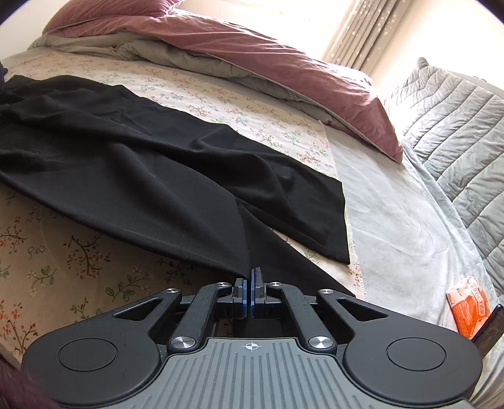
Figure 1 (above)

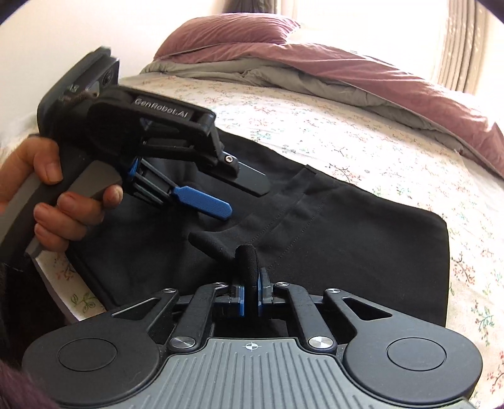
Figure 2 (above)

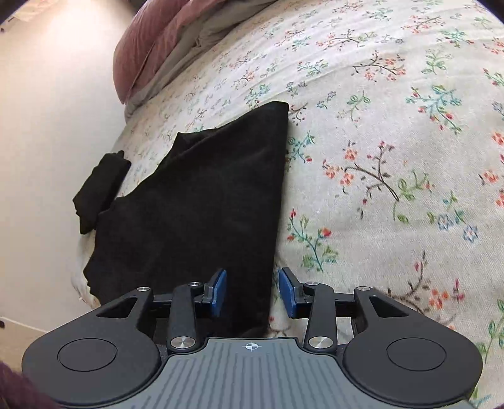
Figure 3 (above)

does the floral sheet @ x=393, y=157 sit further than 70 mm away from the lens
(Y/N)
Y
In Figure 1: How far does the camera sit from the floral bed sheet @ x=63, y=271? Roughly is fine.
168 mm
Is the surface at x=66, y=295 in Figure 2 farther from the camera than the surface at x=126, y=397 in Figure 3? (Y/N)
Y
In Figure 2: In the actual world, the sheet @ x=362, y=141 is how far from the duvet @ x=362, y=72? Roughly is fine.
390 mm
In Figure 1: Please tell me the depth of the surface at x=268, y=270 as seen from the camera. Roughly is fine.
210 mm
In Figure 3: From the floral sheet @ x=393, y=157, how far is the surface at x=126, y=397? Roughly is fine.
165 mm
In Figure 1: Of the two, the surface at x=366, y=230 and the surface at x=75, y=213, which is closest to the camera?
the surface at x=75, y=213
